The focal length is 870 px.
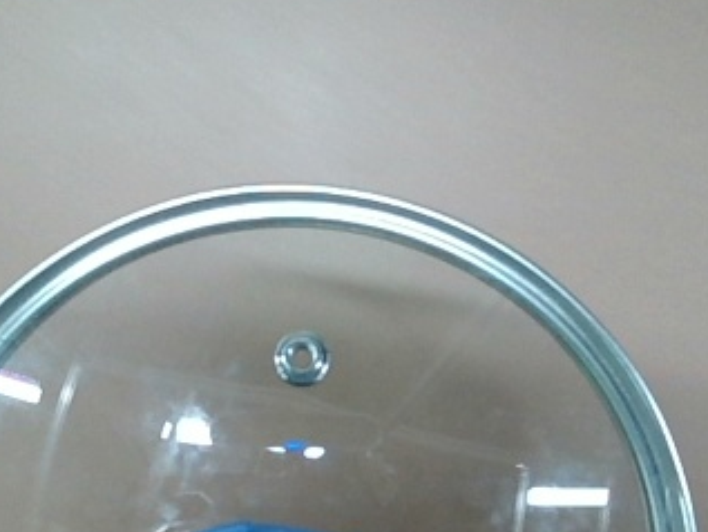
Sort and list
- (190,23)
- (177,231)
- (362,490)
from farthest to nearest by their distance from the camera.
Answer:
1. (190,23)
2. (362,490)
3. (177,231)

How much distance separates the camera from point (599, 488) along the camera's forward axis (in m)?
0.336

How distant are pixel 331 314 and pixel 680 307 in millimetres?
151

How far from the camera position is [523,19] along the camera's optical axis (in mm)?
363

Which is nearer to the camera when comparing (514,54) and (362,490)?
(362,490)

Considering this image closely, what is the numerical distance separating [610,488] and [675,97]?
0.162 m

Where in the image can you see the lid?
[282,392]

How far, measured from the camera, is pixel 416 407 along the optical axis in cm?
33.7

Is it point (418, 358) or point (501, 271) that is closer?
point (501, 271)

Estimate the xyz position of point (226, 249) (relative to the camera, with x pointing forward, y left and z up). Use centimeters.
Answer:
(32.7, 4.8, 0.6)

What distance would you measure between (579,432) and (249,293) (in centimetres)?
14.2

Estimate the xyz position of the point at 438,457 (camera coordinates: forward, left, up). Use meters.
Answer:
(0.337, -0.033, -0.075)

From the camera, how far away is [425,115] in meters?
0.364

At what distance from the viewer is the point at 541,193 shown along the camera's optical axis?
0.367 meters

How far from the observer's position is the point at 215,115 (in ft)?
1.188

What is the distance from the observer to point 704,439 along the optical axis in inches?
14.75

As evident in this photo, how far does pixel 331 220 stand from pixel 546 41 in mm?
219

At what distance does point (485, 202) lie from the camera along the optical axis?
1.203 feet
